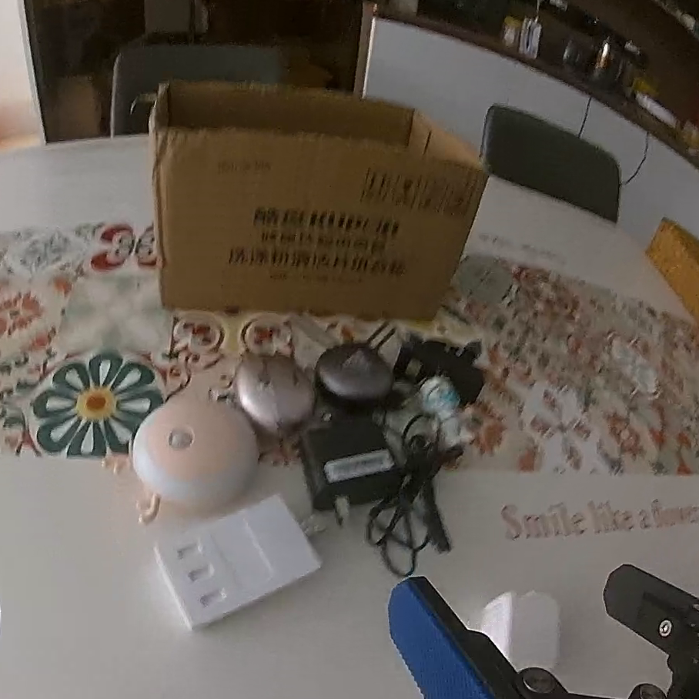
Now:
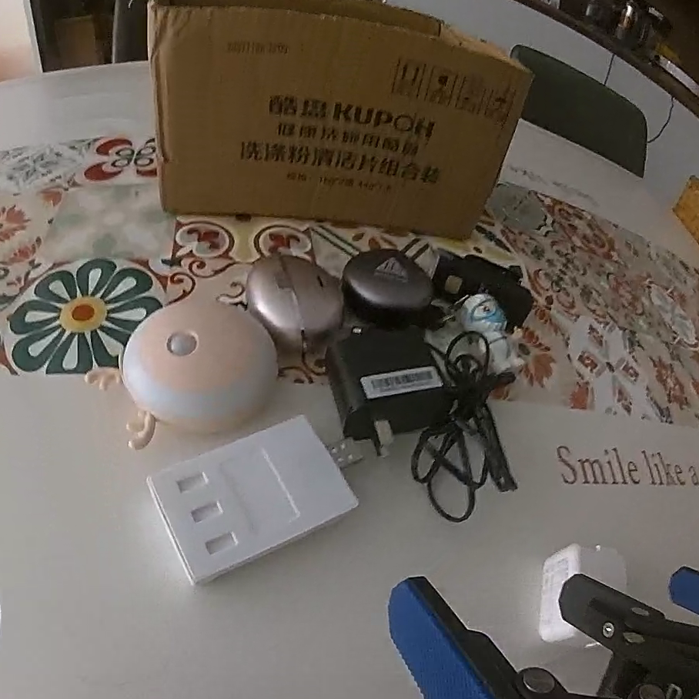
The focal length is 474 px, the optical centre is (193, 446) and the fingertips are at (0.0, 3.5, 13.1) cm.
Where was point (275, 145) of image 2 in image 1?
[259, 250]
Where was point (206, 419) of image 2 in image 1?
[200, 500]
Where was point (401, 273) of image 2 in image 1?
[365, 366]
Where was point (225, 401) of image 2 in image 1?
[215, 485]
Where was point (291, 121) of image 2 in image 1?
[273, 229]
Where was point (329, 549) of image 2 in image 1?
[300, 600]
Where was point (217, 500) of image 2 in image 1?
[209, 563]
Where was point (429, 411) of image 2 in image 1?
[383, 486]
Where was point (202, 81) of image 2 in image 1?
[196, 197]
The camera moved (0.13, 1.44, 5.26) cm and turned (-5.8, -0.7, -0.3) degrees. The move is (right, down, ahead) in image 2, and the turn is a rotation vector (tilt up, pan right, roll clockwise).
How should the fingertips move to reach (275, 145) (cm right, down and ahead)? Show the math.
Match in image 1: (259, 250)
Lens distortion: too large to triangulate
Estimated depth ≈ 24.2 cm
Right of the camera ≈ 4.9 cm
Down from the camera ≈ -18.3 cm
Offset = (right, down, depth) - fingertips = (4.9, -18.3, 24.2) - (0.0, 3.5, 13.1) = (4.9, -21.8, 11.1) cm
If I closed now, would that point be between the fingertips? no
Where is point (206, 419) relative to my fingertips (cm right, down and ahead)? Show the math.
Match in image 1: (200, 500)
Lens distortion: small
With the camera's turn undone = (200, 500) rotated by (5.8, 0.7, 0.3) degrees = (206, 452)
Shift in y = 452 - 419 = 33 px
Pixels from centre = 452 - 446 = 6 px
Depth = (focal length * move down - pixels from centre * move ahead) / shift = (474 * 1.44 - 6 * 5.26) / 33 = (682.56 - 31.56) / 33 = 651 / 33 = 19.7 cm
Right of the camera = (x - centre x) * depth / focal length = (206 - 193) * 19.7 / 474 = 0.5 cm
Down from the camera = (y - centre y) * depth / focal length = (419 - 446) * 19.7 / 474 = -1.1 cm
Offset = (right, down, depth) - fingertips = (0.5, -1.1, 19.7) - (0.0, 3.5, 13.1) = (0.5, -4.6, 6.6) cm
If I closed now, would that point be between the fingertips? no
